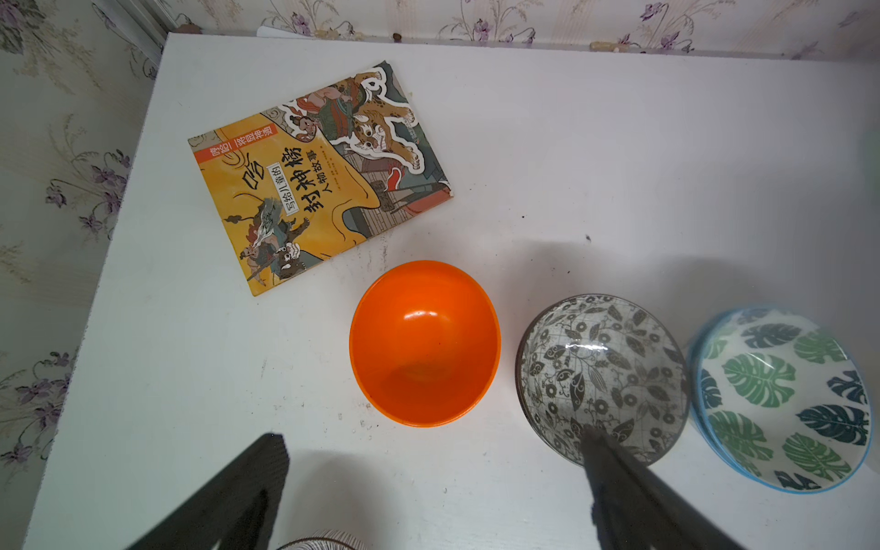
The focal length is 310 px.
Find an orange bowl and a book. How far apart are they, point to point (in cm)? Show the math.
Orange bowl: pixel (426, 333), depth ≈ 27.9 cm
Book: pixel (319, 173), depth ≈ 33.3 cm
Offset in the image plane ≈ 19.1 cm
Depth offset = 33.3 − 27.9 = 5.4 cm
Distance = √(offset in the image plane² + depth offset²) = √(19.1² + 5.4²) = 19.8 cm
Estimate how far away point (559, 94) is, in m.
0.365
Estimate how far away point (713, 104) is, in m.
0.359
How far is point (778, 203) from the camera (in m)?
0.331
